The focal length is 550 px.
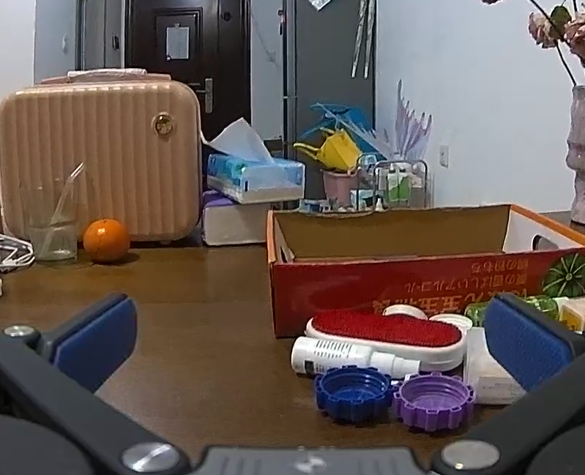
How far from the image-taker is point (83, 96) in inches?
27.54

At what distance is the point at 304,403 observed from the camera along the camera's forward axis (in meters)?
0.38

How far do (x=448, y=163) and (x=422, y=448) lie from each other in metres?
1.95

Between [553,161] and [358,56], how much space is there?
6.794 feet

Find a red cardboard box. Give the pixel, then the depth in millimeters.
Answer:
(432, 274), 475 millimeters

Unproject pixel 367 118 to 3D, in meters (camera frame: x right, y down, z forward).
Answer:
(0.455, -0.719, 3.262)

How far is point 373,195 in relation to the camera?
2.42 m

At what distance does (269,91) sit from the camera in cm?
479.6

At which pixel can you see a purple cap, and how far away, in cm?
(434, 399), 34.8 cm

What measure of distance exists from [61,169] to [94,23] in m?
3.74

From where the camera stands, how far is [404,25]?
255.0 cm

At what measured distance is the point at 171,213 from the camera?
757mm

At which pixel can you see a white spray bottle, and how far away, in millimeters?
[353,359], 390 millimeters

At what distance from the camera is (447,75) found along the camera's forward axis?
81.66 inches

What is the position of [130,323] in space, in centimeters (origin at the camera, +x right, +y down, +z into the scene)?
(-4.2, 2.3, 13.7)

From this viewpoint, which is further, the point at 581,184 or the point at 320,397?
the point at 581,184

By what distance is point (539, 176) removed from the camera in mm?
1426

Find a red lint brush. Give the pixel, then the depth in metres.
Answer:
(381, 326), 0.433 metres

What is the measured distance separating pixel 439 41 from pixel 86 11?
2933 mm

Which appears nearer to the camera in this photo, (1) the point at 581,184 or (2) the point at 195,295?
(2) the point at 195,295

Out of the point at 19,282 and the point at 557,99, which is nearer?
the point at 19,282
